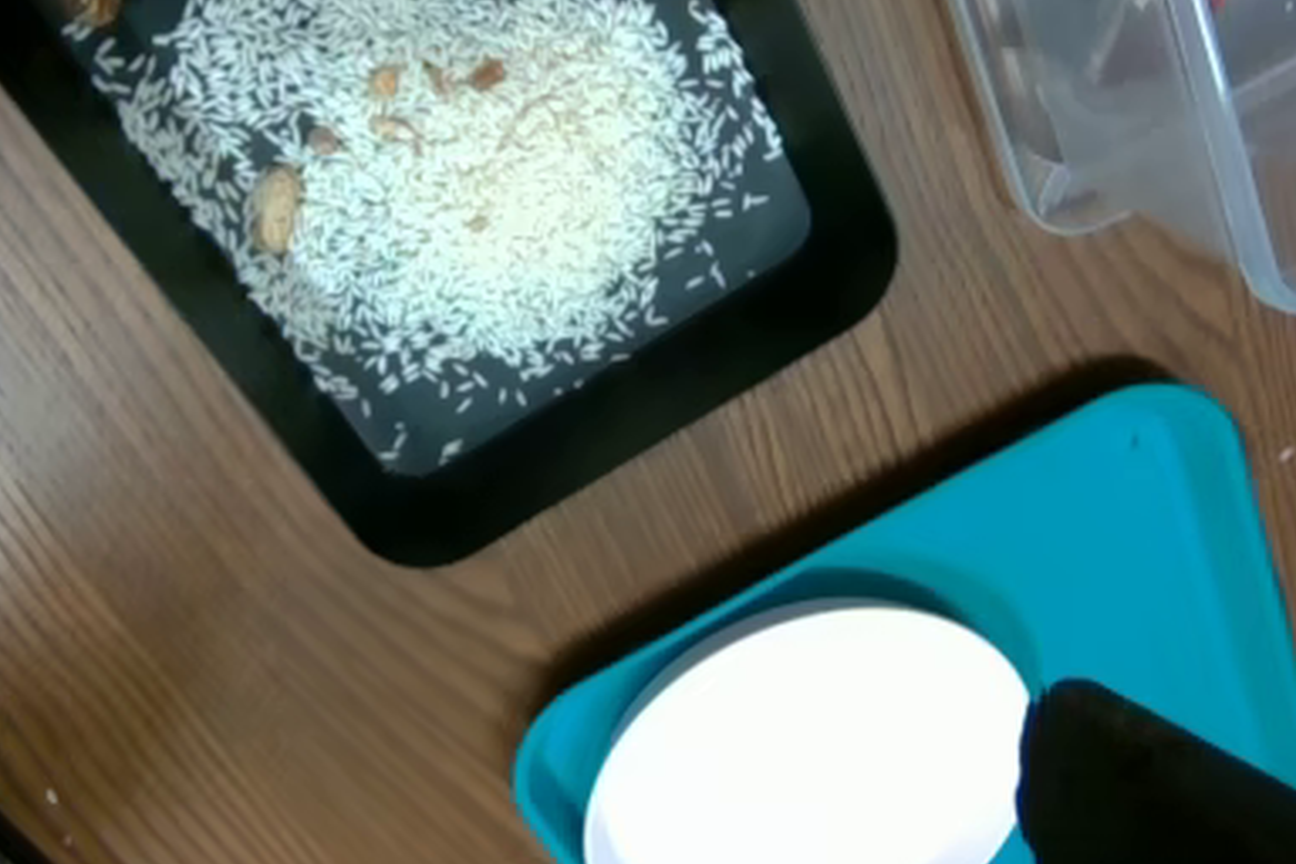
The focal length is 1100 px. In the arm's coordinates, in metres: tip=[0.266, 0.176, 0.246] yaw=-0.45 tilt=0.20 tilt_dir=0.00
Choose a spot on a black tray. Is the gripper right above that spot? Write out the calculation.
Black tray: at (430, 518)
Where the gripper would land: (357, 147)
Error right in the image ≈ 0.019 m
Error up in the image ≈ -0.122 m
Image right, in the arm's axes = (cos(yaw), sin(yaw)) = (cos(-0.45), sin(-0.45)) = (0.900, -0.435)
Image up, in the arm's axes = (-sin(yaw), cos(yaw)) = (0.435, 0.900)
Move = error right * image right + error up * image up = 0.019 * (0.900, -0.435) + (-0.122) * (0.435, 0.900) = (-0.036, -0.118) m
Goal = tip + move = (0.266, 0.176) + (-0.036, -0.118) = (0.230, 0.058) m
Distance to move = sqrt((-0.036)^2 + (-0.118)^2) = 0.123 m
Lined up (within 0.02 m)? 0.123 >= 0.02, so no
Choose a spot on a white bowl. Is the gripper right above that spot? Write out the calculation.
White bowl: at (798, 818)
Where the gripper would land: (357, 147)
Error right in the image ≈ 0.172 m
Error up in the image ≈ -0.287 m
Image right, in the arm's axes = (cos(yaw), sin(yaw)) = (cos(-0.45), sin(-0.45)) = (0.900, -0.435)
Image up, in the arm's axes = (-sin(yaw), cos(yaw)) = (0.435, 0.900)
Move = error right * image right + error up * image up = 0.172 * (0.900, -0.435) + (-0.287) * (0.435, 0.900) = (0.030, -0.333) m
Goal = tip + move = (0.266, 0.176) + (0.030, -0.333) = (0.296, -0.157) m
Distance to move = sqrt(0.030^2 + (-0.333)^2) = 0.334 m
Lined up (within 0.02 m)? 0.334 >= 0.02, so no
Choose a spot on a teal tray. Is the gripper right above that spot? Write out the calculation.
Teal tray: at (1085, 548)
Where the gripper would land: (357, 147)
Error right in the image ≈ 0.279 m
Error up in the image ≈ -0.166 m
Image right, in the arm's axes = (cos(yaw), sin(yaw)) = (cos(-0.45), sin(-0.45)) = (0.900, -0.435)
Image up, in the arm's axes = (-sin(yaw), cos(yaw)) = (0.435, 0.900)
Move = error right * image right + error up * image up = 0.279 * (0.900, -0.435) + (-0.166) * (0.435, 0.900) = (0.179, -0.271) m
Goal = tip + move = (0.266, 0.176) + (0.179, -0.271) = (0.445, -0.095) m
Distance to move = sqrt(0.179^2 + (-0.271)^2) = 0.325 m
Lined up (within 0.02 m)? 0.325 >= 0.02, so no
